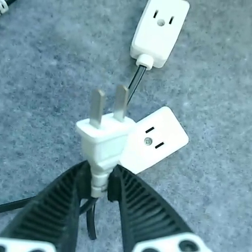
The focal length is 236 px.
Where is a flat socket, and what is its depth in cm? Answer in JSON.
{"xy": [155, 140], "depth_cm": 15.3}
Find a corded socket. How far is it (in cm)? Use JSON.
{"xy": [160, 24], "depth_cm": 16.6}
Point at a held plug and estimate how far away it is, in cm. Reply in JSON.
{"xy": [101, 139], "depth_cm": 10.1}
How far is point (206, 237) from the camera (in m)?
0.165
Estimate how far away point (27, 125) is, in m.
0.167
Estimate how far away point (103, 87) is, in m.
0.174
